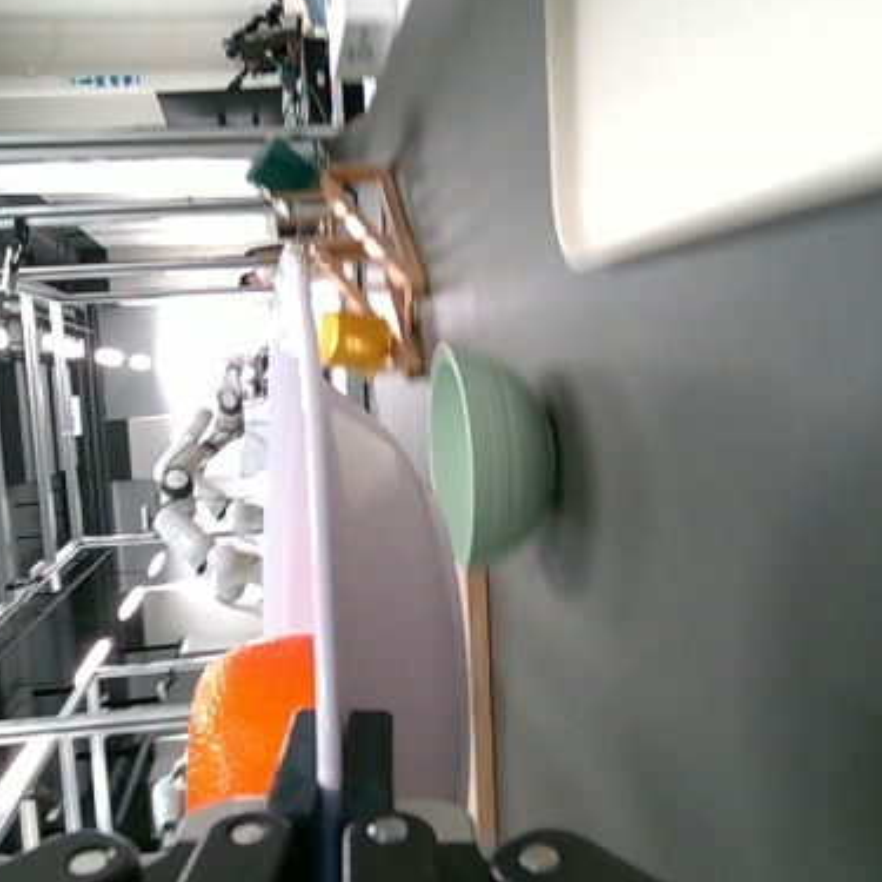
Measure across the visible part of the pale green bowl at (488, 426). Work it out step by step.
Physical size ≈ 11.2 cm
Opposite edges: (492, 361), (492, 558)
Size in pixels = 558 − 361 = 197 px
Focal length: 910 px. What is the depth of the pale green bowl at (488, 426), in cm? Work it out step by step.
Distance = focal length × physical size / size in pixels = 910 × 11.2 / 197 = 51.7 cm
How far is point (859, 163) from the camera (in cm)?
23.1
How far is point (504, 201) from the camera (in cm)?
59.2
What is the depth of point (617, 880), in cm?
10.8
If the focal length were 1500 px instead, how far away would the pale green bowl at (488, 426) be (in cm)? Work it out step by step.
Distance = focal length × physical size / size in pixels = 1500 × 11.2 / 197 = 85.3 cm
